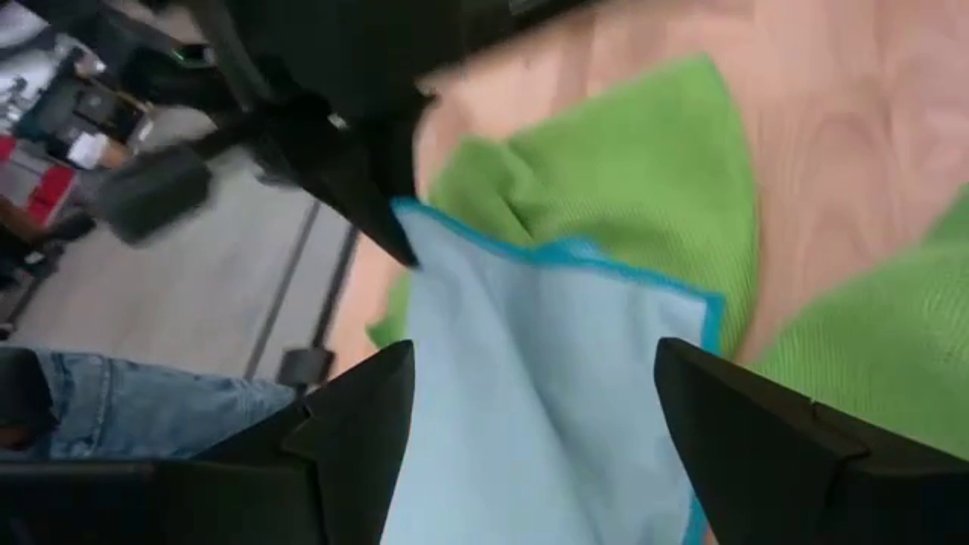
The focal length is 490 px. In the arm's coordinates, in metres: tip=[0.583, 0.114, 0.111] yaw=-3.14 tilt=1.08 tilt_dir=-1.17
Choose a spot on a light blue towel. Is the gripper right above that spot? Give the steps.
Light blue towel: pixel (542, 464)
Going straight down, the gripper lands at: (687, 457)
Offset right in the image ≈ -0.050 m
Offset up in the image ≈ 0.000 m
Image right, in the arm's axes = (cos(yaw), sin(yaw)) = (cos(-3.14), sin(-3.14)) = (-1.000, -0.002)
Image up, in the arm's axes = (-sin(yaw), cos(yaw)) = (0.002, -1.000)
Move = offset right × image right + offset up × image up = -0.050 × (-1.000, -0.002) + 0.000 × (0.002, -1.000) = (0.050, 0.000) m
New position = tip + move = (0.583, 0.114) + (0.050, 0.000) = (0.633, 0.114) m
Distance to move = √(0.050² + 0.000²) = 0.050 m
Lined up (within 0.02 m)? 0.050 ≥ 0.02, so no
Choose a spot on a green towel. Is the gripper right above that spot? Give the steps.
Green towel: pixel (624, 174)
Going straight down, the gripper lands at: (687, 457)
Offset right in the image ≈ 0.004 m
Offset up in the image ≈ 0.128 m
Image right, in the arm's axes = (cos(yaw), sin(yaw)) = (cos(-3.14), sin(-3.14)) = (-1.000, -0.002)
Image up, in the arm's axes = (-sin(yaw), cos(yaw)) = (0.002, -1.000)
Move = offset right × image right + offset up × image up = 0.004 × (-1.000, -0.002) + 0.128 × (0.002, -1.000) = (-0.004, -0.128) m
New position = tip + move = (0.583, 0.114) + (-0.004, -0.128) = (0.579, -0.014) m
Distance to move = √((-0.004)² + (-0.128)²) = 0.128 m
Lined up (within 0.02 m)? 0.128 ≥ 0.02, so no
